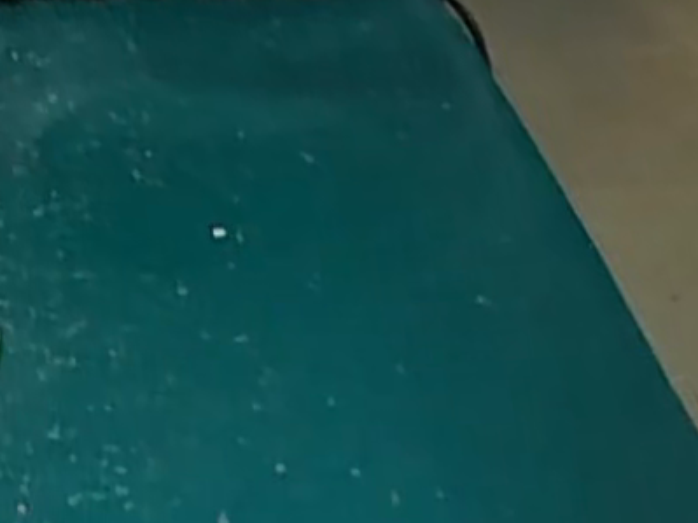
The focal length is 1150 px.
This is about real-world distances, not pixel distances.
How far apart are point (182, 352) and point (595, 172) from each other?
54.86 inches

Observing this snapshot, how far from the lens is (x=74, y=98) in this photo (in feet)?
1.389

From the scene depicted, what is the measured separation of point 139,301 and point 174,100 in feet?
0.351

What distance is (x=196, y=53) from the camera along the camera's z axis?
454 mm

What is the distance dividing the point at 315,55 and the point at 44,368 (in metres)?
0.195

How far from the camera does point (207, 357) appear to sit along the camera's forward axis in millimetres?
337

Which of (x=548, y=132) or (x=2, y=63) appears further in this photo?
(x=548, y=132)

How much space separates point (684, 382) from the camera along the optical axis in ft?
4.734

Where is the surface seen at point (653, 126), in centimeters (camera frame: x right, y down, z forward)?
(44.4, -19.6, 171.3)

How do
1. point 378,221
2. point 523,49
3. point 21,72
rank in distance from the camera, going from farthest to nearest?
point 523,49 → point 21,72 → point 378,221

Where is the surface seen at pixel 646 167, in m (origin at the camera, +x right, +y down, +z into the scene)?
(0.429, -0.136, 1.690)

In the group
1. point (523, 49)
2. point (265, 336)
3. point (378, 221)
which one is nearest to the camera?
point (265, 336)

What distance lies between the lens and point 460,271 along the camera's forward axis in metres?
0.377

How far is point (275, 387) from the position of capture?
32.8 cm

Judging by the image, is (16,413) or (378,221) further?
(378,221)

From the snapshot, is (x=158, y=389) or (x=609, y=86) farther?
(x=609, y=86)

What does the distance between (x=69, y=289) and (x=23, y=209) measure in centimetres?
4.2

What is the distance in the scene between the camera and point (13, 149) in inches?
15.66

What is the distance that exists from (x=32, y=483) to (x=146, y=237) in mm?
104

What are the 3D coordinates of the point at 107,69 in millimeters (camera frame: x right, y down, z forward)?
(-92, -73, 439)

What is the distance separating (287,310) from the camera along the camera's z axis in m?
0.355

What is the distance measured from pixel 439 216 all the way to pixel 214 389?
11.3cm

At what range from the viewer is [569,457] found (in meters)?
0.320
